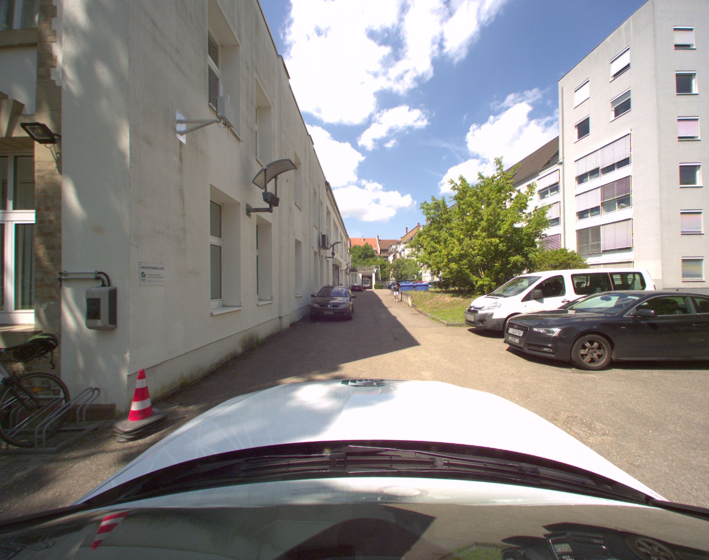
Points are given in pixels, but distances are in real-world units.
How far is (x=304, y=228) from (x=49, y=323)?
9.43 m

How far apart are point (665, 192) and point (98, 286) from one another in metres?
27.9

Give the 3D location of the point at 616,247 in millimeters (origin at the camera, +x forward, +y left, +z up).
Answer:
(20249, -19585, 2302)

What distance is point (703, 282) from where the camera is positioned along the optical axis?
57.0 feet

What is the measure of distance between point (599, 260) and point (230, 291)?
27.5 meters

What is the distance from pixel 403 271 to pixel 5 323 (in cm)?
6131

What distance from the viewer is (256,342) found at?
260 inches

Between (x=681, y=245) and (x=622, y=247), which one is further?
(x=622, y=247)

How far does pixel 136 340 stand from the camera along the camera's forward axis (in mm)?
3142

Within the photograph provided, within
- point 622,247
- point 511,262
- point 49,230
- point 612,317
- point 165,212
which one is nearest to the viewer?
point 165,212

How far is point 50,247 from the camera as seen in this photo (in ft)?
10.7

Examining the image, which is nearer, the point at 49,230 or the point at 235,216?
the point at 49,230

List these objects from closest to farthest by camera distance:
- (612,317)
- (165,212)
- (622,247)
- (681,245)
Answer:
(165,212)
(612,317)
(681,245)
(622,247)

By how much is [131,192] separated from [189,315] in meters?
1.83

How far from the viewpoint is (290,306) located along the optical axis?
9209 mm

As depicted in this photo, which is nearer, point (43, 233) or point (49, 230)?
point (43, 233)

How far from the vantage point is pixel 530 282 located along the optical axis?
7.49m

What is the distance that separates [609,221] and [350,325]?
2339cm

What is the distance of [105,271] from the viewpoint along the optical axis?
3104 millimetres

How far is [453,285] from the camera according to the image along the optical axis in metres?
19.4

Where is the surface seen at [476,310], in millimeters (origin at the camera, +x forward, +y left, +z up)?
(7875, -3484, -939)

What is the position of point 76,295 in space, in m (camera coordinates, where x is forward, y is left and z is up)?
(3.11, 3.32, -0.19)

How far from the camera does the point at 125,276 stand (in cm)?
309
